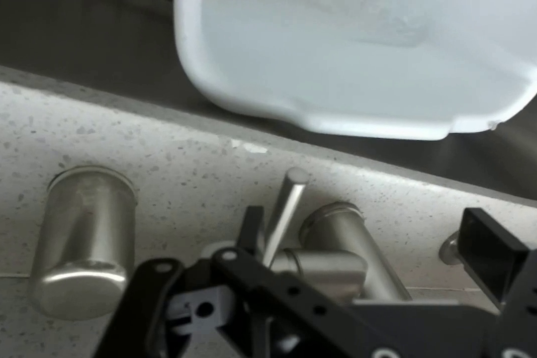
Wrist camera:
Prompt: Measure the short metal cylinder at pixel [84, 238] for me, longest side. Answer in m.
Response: 0.078

